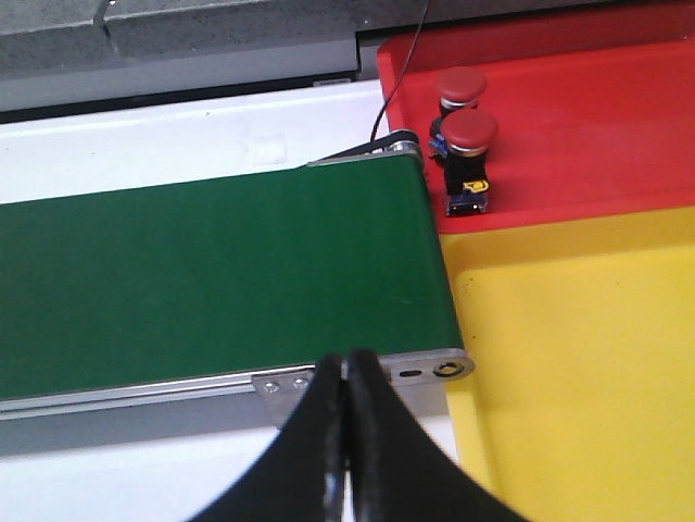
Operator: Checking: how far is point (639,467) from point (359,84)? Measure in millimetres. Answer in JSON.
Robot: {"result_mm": 403}
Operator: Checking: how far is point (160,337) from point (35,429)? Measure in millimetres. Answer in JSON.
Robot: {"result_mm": 127}
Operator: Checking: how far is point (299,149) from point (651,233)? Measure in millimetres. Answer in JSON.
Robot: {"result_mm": 288}
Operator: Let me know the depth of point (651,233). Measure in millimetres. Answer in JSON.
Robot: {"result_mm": 366}
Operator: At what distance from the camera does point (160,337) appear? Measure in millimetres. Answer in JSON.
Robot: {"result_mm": 292}
